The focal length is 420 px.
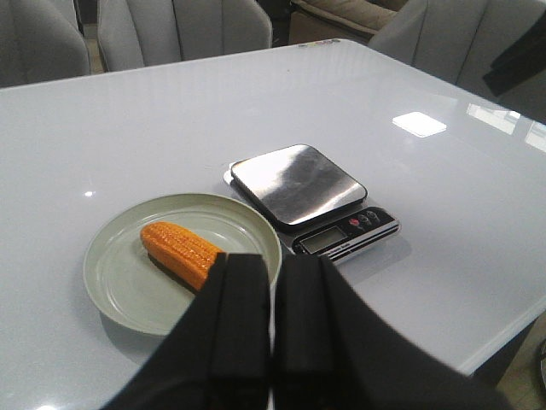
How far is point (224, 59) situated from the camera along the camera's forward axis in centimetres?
98.1

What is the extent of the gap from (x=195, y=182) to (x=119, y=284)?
201 mm

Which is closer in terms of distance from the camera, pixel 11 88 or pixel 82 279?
pixel 82 279

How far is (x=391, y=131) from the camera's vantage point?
748 mm

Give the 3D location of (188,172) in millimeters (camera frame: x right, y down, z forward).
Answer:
(-123, -20, 601)

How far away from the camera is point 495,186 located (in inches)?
24.75

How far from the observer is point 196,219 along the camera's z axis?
0.502 m

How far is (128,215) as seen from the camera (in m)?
0.475

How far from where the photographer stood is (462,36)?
1.088 metres

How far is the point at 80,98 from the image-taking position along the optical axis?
766 mm

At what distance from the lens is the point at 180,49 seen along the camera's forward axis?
123.6 cm

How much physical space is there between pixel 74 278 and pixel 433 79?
85.0 cm

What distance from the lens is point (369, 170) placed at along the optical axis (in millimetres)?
640

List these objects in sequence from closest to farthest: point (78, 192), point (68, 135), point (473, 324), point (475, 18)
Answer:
point (473, 324) → point (78, 192) → point (68, 135) → point (475, 18)

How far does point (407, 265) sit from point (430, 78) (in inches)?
24.84

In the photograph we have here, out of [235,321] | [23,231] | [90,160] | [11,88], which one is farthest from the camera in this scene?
[11,88]

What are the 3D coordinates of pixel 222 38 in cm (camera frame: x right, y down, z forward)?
(-15.3, -43.6, 124.6)

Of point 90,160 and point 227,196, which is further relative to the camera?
point 90,160

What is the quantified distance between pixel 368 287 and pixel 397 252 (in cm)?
7.3

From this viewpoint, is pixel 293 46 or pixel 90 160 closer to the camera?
pixel 90 160

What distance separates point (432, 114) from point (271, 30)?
60.0 centimetres

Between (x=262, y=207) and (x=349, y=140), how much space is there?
0.920ft

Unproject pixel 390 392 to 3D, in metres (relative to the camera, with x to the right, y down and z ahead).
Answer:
(0.017, 0.030, 0.061)
